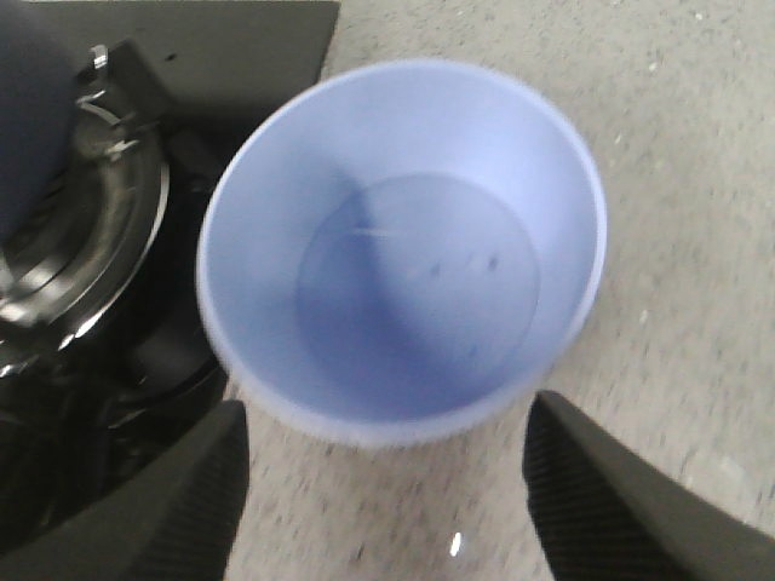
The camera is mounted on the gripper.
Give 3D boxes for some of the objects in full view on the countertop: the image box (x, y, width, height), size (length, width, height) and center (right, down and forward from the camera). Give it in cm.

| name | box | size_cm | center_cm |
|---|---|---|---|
| blue plastic bowl | [197, 59, 410, 386] | [14.8, 14.7, 7.5] | [0.9, -0.9, 24.9] |

